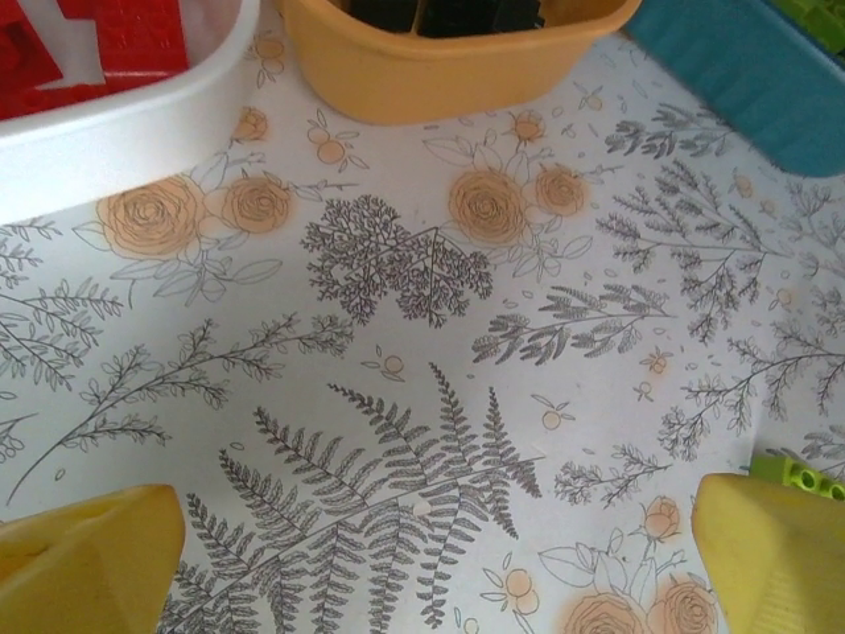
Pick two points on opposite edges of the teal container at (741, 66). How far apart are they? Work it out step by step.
Real size ≈ 6.1 cm
Edge pixels: (719, 115), (795, 26)
Apparent size = √((795 - 719)² + (115 - 26)²) = 117 px
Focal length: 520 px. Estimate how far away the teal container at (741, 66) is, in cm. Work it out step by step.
Distance from the camera = focal length × real size / apparent size = 520 × 6.1 / 117 = 27.1 cm
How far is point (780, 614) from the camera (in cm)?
7.2
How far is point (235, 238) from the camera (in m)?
0.214
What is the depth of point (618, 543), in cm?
21.7
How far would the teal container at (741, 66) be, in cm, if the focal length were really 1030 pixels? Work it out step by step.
Distance from the camera = focal length × real size / apparent size = 1030 × 6.1 / 117 = 53.7 cm
